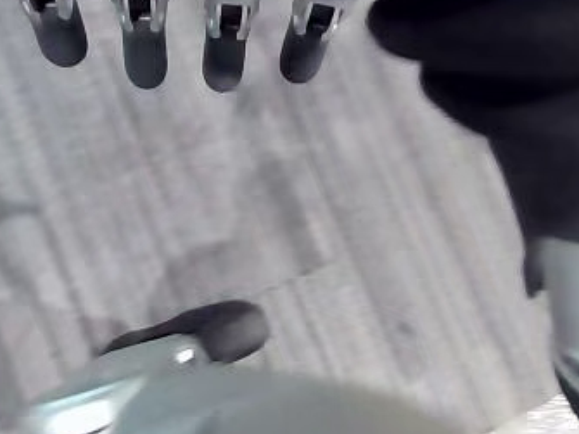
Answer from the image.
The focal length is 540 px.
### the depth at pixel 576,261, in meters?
Approx. 0.112 meters

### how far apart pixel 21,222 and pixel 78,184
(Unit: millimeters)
Approx. 76 millimeters

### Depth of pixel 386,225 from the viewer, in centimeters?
Approx. 69.1 centimeters

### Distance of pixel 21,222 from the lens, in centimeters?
Approx. 57.2 centimeters

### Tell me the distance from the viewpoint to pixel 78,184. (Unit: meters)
Approx. 0.591 meters

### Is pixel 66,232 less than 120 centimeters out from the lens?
Yes

